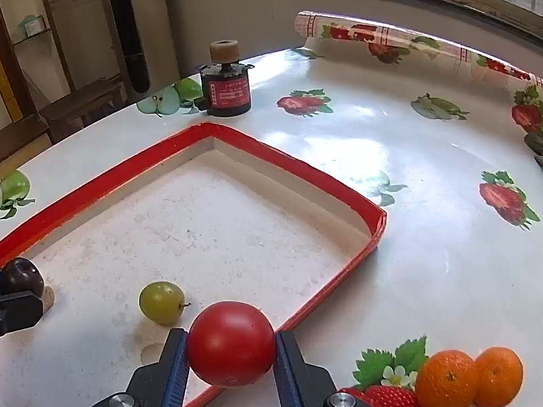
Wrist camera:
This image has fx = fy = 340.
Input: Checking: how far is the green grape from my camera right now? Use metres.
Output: 0.190
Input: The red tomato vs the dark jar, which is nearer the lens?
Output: red tomato
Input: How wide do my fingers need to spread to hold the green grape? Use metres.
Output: 0.027
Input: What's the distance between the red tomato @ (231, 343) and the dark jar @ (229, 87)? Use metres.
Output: 0.334
